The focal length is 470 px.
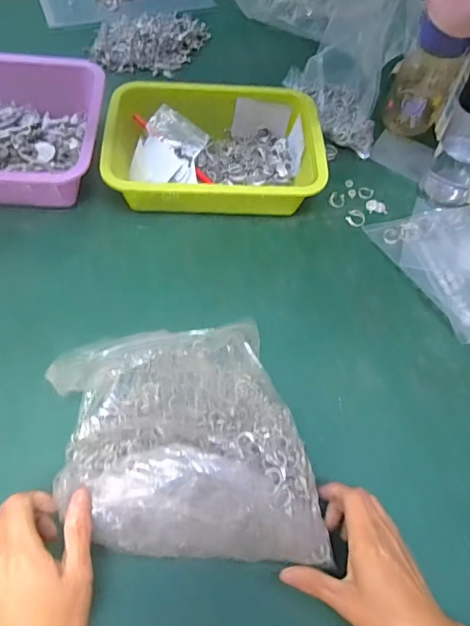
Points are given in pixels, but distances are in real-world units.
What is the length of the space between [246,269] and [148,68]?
1.351 feet

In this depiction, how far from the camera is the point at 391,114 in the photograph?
707 mm

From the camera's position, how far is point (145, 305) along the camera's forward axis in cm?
54.7

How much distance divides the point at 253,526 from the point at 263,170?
0.445 m

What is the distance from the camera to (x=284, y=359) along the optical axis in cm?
51.8

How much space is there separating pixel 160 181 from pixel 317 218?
0.687ft

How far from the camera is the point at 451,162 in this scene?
0.618 m

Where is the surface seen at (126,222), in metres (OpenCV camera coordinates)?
(-0.138, -0.115, 0.600)

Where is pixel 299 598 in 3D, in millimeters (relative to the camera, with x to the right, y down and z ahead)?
(52, 231, 383)

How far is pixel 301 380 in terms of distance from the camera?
508 millimetres

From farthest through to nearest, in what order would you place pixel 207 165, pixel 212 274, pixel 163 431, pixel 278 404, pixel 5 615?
pixel 207 165
pixel 212 274
pixel 278 404
pixel 163 431
pixel 5 615

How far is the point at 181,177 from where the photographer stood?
0.577 meters

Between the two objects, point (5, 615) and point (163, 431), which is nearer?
point (5, 615)

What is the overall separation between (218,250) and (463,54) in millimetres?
411

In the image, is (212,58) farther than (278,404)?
Yes

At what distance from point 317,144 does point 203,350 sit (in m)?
0.300

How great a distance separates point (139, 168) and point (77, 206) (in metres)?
0.096

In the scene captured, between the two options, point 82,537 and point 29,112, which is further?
point 29,112

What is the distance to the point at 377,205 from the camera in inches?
25.29

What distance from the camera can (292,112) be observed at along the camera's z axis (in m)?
0.648

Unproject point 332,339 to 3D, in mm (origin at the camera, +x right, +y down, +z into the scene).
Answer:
(109, 30, 536)

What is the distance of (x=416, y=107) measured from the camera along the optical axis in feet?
2.230

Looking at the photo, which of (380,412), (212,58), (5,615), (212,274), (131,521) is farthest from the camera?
(212,58)
